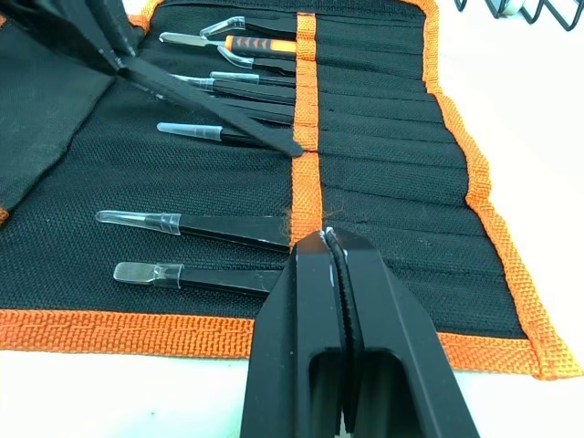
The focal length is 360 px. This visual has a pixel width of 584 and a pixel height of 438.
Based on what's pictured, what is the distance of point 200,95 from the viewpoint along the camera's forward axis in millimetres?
132

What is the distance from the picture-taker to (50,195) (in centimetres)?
11.4

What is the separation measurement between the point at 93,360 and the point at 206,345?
28mm

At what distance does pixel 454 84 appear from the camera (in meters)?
0.18

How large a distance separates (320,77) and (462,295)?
0.12m

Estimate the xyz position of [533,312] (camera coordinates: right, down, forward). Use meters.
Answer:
(0.067, 0.026, 0.099)

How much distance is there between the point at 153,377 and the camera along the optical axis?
8.8cm

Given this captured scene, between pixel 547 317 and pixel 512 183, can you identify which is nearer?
pixel 547 317

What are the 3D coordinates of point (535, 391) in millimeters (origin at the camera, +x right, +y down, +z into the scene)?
(61, 43, 89)

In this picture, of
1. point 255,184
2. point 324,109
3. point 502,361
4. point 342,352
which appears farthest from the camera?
point 324,109

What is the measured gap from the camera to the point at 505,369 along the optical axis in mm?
90

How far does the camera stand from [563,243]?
0.12 meters

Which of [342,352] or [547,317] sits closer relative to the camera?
[342,352]

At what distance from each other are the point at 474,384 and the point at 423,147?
0.09 meters

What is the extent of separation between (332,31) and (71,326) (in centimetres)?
18.9

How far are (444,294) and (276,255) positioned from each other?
1.93 inches

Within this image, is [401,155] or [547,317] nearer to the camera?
[547,317]

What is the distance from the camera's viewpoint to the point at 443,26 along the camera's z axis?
237mm

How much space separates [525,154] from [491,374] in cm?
9.5

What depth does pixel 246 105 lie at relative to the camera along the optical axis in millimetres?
152

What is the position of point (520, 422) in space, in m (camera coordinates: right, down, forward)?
(0.054, 0.048, 0.085)

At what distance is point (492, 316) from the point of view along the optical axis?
9.9 centimetres

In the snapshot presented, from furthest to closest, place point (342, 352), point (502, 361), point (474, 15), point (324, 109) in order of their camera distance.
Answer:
point (474, 15)
point (324, 109)
point (502, 361)
point (342, 352)
